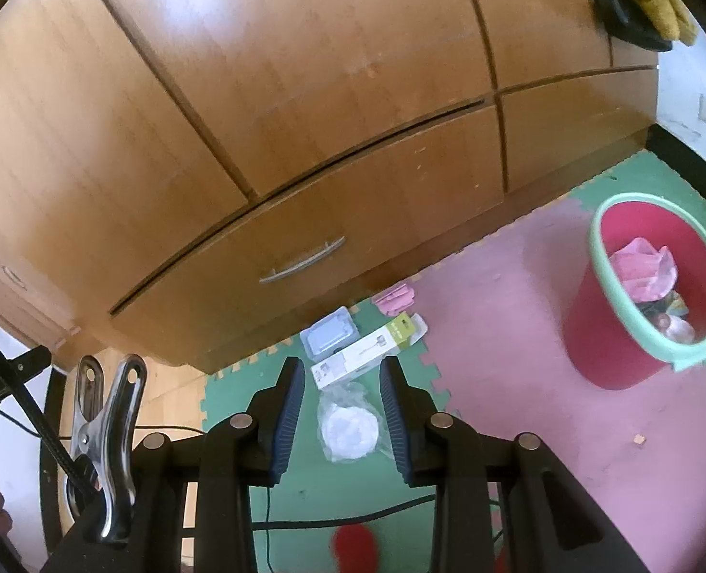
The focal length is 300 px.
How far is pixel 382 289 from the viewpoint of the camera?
25.67 inches

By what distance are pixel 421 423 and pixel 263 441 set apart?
0.046m

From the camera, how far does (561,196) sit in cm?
60.7

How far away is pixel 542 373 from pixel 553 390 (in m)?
0.040

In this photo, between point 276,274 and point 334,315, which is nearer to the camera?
point 276,274

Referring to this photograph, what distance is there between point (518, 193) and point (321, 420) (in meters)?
0.618

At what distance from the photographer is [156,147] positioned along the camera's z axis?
27.2 cm

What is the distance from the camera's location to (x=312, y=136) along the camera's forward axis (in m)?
0.336

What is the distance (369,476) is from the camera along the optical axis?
0.440 meters

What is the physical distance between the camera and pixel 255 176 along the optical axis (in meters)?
0.351

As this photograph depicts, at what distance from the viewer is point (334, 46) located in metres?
0.257

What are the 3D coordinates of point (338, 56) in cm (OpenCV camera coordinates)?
(-1.4, -26.9, 26.8)

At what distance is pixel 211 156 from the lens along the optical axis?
0.311 metres

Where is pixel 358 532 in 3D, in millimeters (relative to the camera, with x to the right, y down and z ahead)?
(13, 420, 375)

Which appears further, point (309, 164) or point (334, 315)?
point (334, 315)

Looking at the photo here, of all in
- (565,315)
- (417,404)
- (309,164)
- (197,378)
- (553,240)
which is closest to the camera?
(417,404)

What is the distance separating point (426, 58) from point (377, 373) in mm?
531
